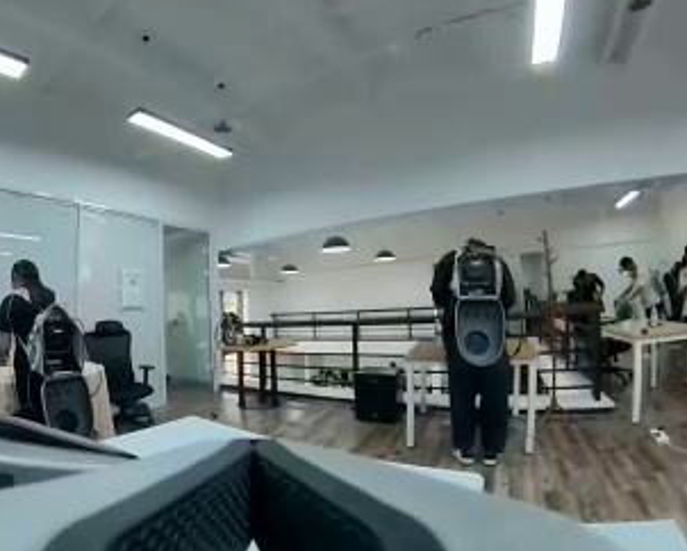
Depth check: is the spot at (x=233, y=240) in front of the spot at (x=44, y=149) from the camera's point of view? Answer: no
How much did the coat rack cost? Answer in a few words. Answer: Can't tell from the photo.
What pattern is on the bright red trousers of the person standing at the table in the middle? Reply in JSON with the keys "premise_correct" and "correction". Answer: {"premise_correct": false, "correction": "The trousers are black, not bright red."}
Could you work out the distance between the standing person located at (x=478, y=413) and the spot at (x=51, y=69)? Answer: 463 cm
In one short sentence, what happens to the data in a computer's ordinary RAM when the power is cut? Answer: It is lost, because ordinary RAM needs power to hold data.
What's the camera depth reading for the standing person located at (x=478, y=413)? Answer: 228 cm
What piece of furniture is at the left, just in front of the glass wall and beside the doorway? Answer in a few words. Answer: A black office chair.
